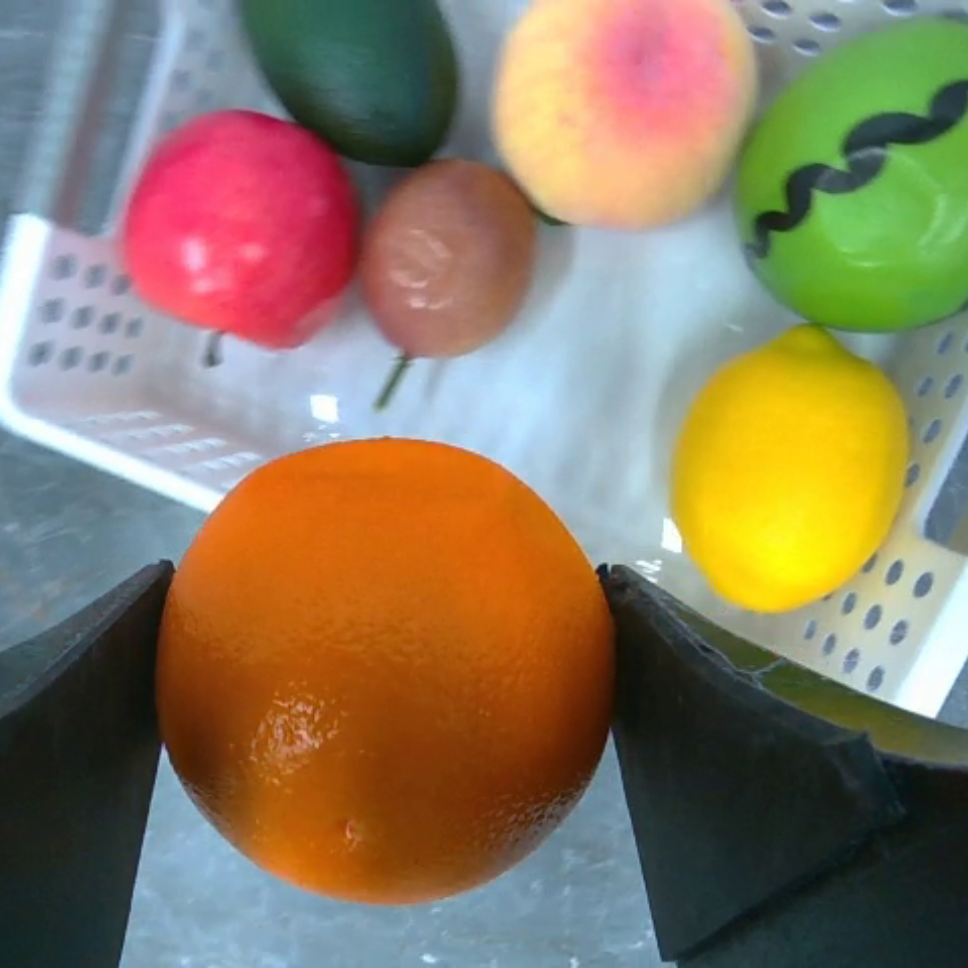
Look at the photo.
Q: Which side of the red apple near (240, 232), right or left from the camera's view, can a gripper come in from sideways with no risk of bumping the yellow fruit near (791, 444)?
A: Left.
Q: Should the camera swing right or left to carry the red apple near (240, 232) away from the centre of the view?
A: Right.
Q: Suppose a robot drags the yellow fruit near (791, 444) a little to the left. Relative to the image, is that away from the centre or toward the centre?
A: Toward the centre.
